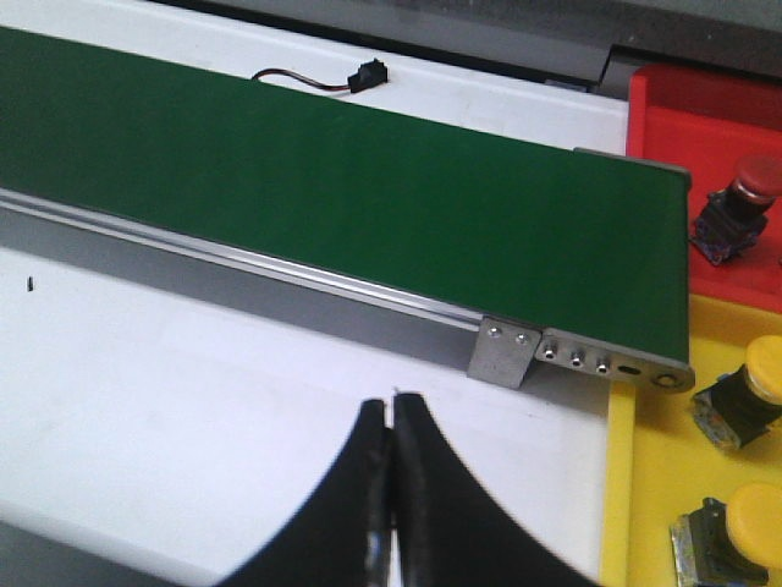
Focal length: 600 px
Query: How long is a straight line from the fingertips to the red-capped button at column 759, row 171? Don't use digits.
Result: Thirty-eight centimetres.
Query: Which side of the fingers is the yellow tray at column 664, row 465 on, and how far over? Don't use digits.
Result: Right sixteen centimetres.
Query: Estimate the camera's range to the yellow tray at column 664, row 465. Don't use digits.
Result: Thirty-five centimetres.
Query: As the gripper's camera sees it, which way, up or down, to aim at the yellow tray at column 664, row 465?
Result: Down.
